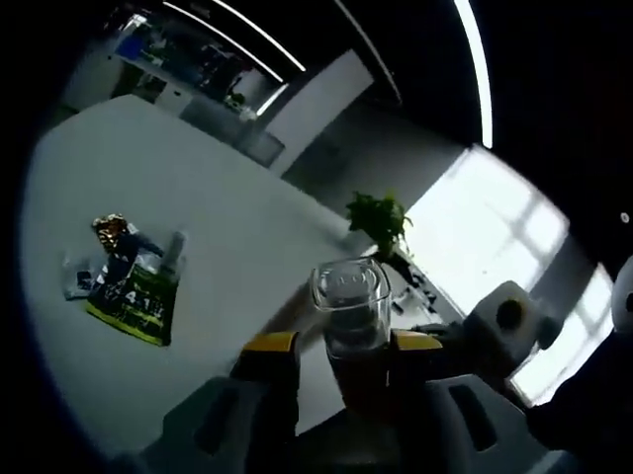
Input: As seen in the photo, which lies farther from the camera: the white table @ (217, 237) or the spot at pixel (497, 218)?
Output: the spot at pixel (497, 218)
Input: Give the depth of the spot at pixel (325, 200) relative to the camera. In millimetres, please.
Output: 2951 mm
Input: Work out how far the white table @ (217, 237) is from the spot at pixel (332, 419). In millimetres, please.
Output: 378 mm
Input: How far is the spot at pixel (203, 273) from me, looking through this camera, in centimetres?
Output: 27.3 cm
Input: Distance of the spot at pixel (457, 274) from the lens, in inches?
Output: 76.5 in
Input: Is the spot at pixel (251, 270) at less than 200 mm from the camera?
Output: no
